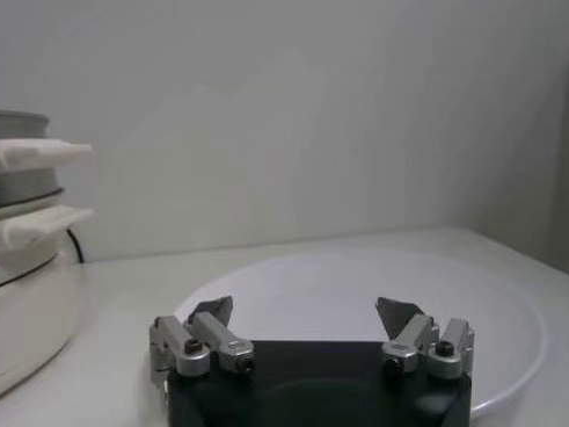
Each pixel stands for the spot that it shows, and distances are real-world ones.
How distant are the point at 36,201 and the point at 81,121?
13.30 inches

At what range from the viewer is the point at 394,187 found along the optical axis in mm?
657

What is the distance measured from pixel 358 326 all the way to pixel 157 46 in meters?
0.512

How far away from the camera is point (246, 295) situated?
42.2 cm

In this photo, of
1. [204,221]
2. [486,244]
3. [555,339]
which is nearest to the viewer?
[555,339]

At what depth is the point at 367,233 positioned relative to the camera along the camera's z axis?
2.203ft

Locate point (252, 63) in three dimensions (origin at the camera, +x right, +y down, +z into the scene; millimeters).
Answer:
(-51, -236, 597)

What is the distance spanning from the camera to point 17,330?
0.305 meters

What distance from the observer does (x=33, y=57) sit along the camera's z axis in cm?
58.7

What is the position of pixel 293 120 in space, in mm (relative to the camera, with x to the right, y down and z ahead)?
(15, -152, 620)

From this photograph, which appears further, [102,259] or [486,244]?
[102,259]

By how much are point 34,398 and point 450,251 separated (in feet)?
1.702

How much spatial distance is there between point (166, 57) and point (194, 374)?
1.868 feet

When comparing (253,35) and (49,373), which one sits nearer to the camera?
(49,373)

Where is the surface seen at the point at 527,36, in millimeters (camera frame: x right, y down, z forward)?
(400, -290, 615)

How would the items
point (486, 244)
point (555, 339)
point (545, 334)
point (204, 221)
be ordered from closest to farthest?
point (545, 334) → point (555, 339) → point (486, 244) → point (204, 221)

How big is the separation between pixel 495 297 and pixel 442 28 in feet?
1.495

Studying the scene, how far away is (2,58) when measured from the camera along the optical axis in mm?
584

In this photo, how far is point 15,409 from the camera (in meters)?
0.292

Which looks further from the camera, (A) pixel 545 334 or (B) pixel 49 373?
(B) pixel 49 373

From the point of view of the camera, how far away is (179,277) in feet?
1.776

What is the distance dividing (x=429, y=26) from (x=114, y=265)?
636 millimetres

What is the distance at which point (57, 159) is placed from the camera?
0.315 m
